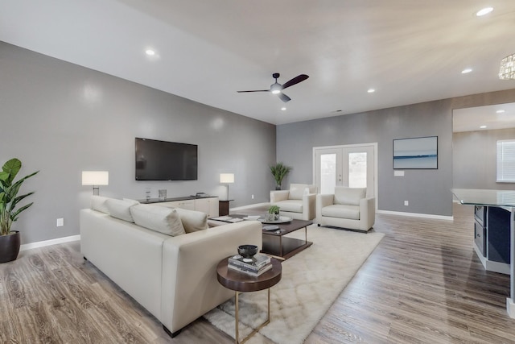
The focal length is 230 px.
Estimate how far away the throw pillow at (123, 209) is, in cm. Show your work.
Edges: (105, 201), (133, 222)
Actual size ≈ 35.7 cm
Size in pixels = sqrt((133 - 105)^2 + (222 - 201)^2) = 35 px
Distance = focal length * actual size / size in pixels = 230 * 35.7 / 35 = 234.6 cm
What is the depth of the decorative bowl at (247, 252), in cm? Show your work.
Edges: (237, 251), (257, 251)
Actual size ≈ 14.6 cm
Size in pixels = 257 - 237 = 20 px
Distance = focal length * actual size / size in pixels = 230 * 14.6 / 20 = 167.9 cm
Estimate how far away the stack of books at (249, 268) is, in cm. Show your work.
Edges: (228, 266), (271, 263)
Actual size ≈ 30.3 cm
Size in pixels = sqrt((271 - 228)^2 + (266 - 263)^2) = 43 px
Distance = focal length * actual size / size in pixels = 230 * 30.3 / 43 = 162.1 cm
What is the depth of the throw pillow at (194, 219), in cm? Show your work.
Edges: (179, 217), (207, 217)
Actual size ≈ 23.3 cm
Size in pixels = 207 - 179 = 28 px
Distance = focal length * actual size / size in pixels = 230 * 23.3 / 28 = 191.4 cm
